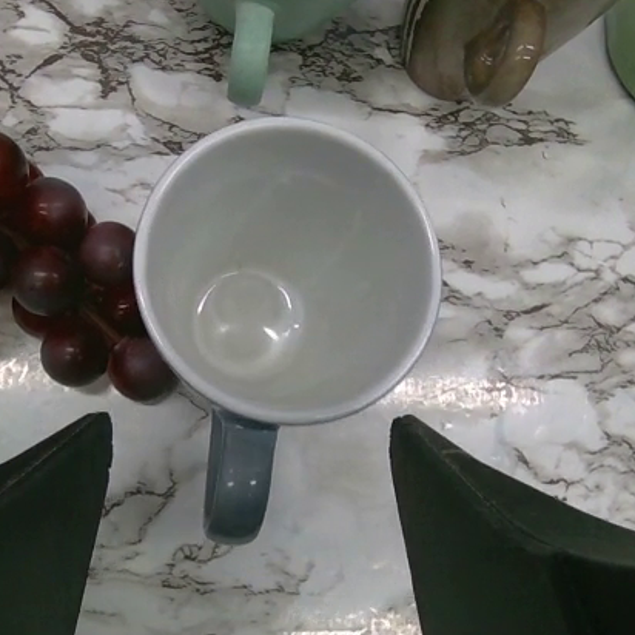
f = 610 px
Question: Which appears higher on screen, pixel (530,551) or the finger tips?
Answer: In the picture, the finger tips appear higher than pixel (530,551).

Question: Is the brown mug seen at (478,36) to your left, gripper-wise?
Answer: no

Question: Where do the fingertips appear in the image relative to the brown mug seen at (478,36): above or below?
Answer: In the image, the fingertips are below the brown mug seen at (478,36).

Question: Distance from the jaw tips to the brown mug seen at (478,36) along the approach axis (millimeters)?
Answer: Around 116 millimeters to go.

